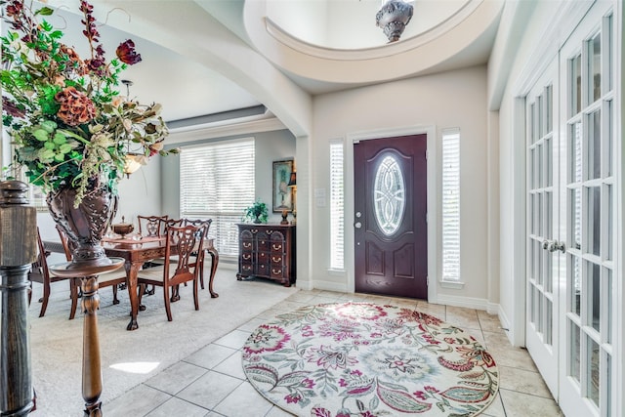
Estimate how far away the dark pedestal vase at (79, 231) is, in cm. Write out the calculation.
Endpoints: (71, 187), (71, 269)
Real span ≈ 30.1 cm
Span in pixels = 269 − 187 = 82 px
Focal length ≈ 300 px
Depth = focal length × real span ÷ span in pixels = 300 × 30.1 ÷ 82 = 110.1 cm
